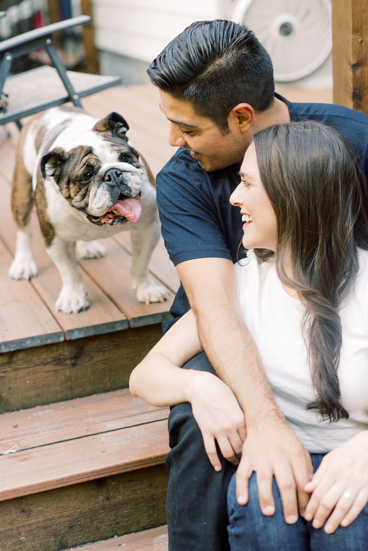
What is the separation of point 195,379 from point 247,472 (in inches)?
9.4

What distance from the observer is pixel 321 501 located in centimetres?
122

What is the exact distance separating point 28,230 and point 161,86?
1.31m

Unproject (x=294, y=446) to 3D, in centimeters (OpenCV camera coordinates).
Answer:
(22, 35, 128)

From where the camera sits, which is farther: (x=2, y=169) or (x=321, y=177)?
(x=2, y=169)

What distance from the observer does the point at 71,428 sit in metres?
2.09

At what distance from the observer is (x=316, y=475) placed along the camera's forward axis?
49.1 inches

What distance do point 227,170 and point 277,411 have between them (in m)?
0.73

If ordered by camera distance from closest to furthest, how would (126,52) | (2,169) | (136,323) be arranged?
(136,323) < (2,169) < (126,52)

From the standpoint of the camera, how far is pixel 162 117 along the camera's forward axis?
486 centimetres

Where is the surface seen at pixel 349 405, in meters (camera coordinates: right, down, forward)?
(0.37, 0.29, 1.42)

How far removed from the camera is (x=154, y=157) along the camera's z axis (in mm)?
3779

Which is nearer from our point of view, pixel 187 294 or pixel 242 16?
pixel 187 294

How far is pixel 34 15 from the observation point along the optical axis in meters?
8.39

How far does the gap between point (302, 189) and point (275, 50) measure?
388 centimetres

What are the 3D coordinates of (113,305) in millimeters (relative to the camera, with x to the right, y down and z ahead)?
(-271, 113, 2395)

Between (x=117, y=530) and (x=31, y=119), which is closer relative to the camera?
(x=117, y=530)

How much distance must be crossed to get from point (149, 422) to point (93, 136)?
3.25 ft

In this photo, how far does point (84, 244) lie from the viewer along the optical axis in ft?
9.45

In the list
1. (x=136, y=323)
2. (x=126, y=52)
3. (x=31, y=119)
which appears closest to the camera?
(x=136, y=323)

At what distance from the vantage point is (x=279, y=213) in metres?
1.46

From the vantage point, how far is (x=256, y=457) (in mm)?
1274

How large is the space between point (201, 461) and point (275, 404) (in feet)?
0.66
